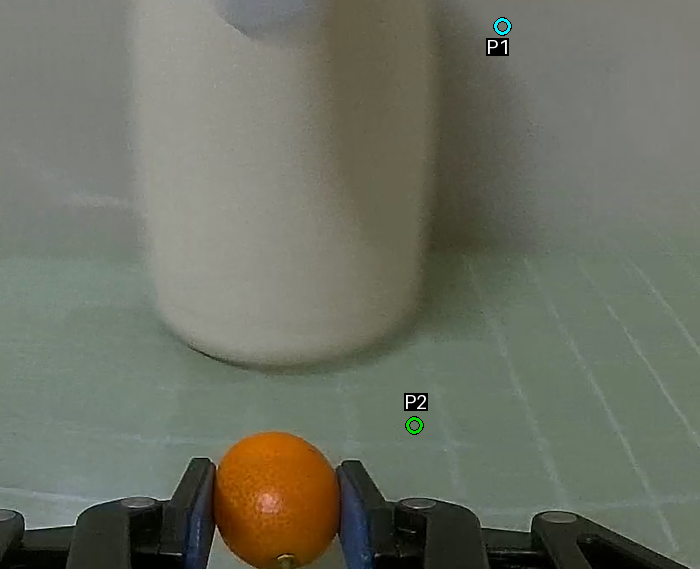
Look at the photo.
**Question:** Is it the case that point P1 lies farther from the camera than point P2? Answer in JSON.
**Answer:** {"result": true}

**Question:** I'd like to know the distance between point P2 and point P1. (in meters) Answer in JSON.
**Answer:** {"result_m": 0.241}

